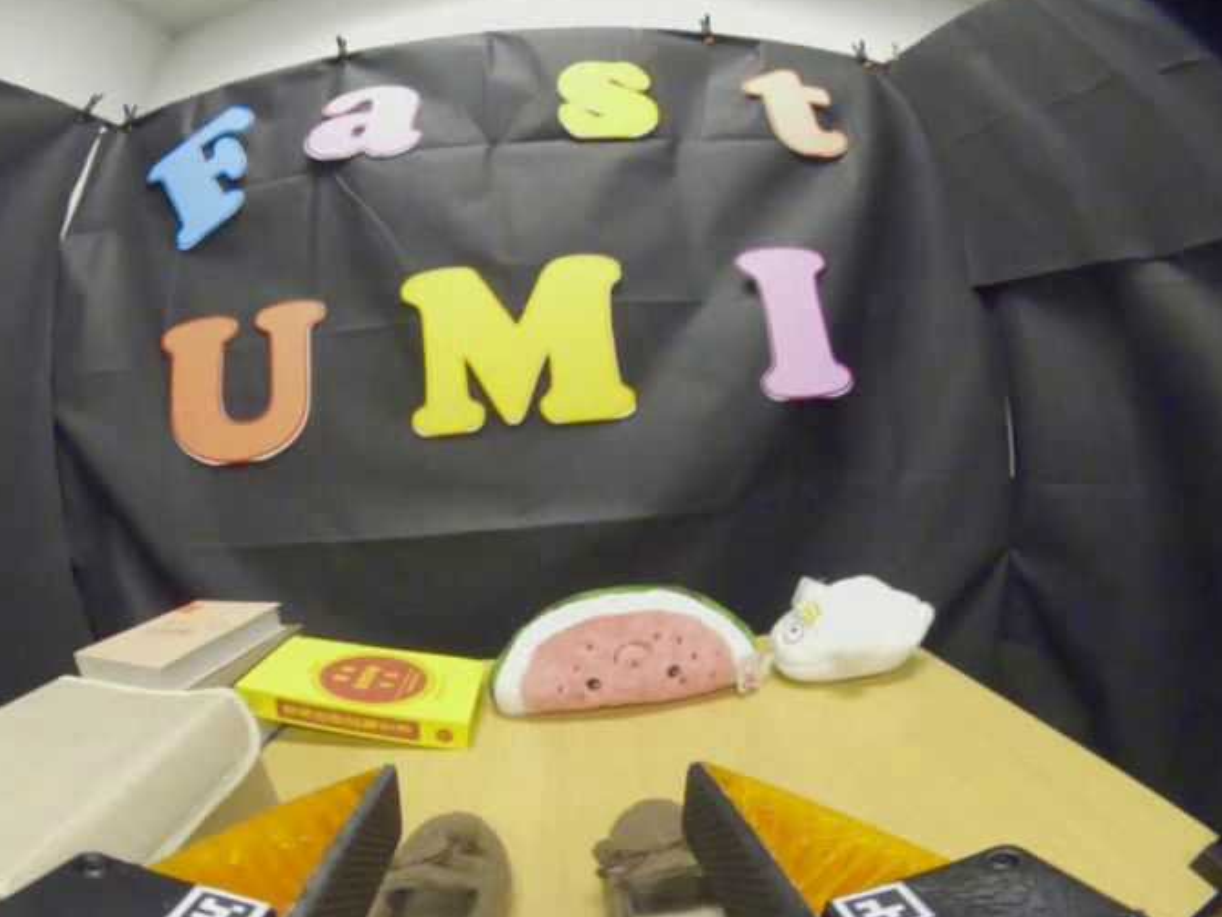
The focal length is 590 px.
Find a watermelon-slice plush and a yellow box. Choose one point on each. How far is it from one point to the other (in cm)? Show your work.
Watermelon-slice plush: pixel (621, 649), depth ≈ 60.3 cm
Yellow box: pixel (369, 691), depth ≈ 57.5 cm
Offset in the image plane ≈ 27.1 cm
Depth offset = 60.3 - 57.5 = 2.8 cm
Distance = √(offset in the image plane² + depth offset²) = √(27.1² + 2.8²) = 27.2 cm
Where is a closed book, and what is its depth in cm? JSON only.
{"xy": [181, 642], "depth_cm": 57.8}
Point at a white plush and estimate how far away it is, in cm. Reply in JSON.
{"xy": [846, 627], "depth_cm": 59.9}
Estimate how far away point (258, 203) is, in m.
0.902
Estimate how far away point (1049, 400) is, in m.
0.770
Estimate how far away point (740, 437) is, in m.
0.900
